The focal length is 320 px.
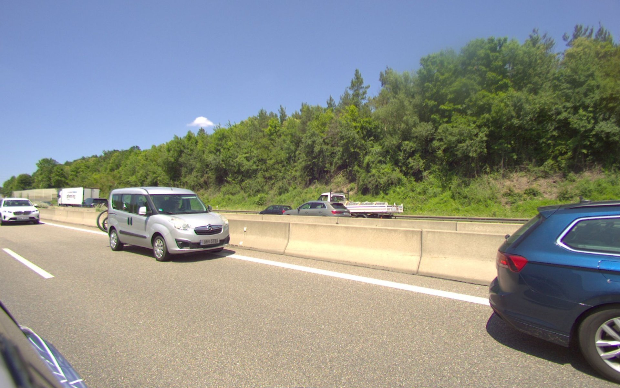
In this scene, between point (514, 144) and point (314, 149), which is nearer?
point (514, 144)

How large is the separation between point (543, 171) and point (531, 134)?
11.5 feet

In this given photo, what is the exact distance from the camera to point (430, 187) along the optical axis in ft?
112

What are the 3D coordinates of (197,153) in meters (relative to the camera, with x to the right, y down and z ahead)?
(-21.05, -7.50, 63.08)

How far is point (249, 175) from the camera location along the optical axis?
53062 mm

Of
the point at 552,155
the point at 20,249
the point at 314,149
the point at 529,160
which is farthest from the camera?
the point at 314,149

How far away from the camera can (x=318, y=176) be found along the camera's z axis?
46.3 metres

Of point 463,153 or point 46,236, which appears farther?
point 463,153

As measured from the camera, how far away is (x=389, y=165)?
1465 inches

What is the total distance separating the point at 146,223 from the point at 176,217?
32.8 inches

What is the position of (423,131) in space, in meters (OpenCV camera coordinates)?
(12.73, -6.37, 34.58)

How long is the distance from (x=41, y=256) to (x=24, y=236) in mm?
7753

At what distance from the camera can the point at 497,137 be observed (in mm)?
31671

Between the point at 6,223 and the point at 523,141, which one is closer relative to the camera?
the point at 6,223

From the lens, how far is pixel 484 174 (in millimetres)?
32466

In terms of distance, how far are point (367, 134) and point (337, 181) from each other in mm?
7434

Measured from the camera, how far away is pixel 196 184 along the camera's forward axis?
66.7 meters

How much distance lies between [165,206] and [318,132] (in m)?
37.6

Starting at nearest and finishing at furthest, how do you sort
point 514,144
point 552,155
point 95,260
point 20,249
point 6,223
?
1. point 95,260
2. point 20,249
3. point 6,223
4. point 552,155
5. point 514,144

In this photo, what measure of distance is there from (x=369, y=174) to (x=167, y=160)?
5169 cm

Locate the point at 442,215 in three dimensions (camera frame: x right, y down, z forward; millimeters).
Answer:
(12198, 1930, 28516)

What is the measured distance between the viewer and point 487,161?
33.4m

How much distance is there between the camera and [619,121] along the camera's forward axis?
2604 cm
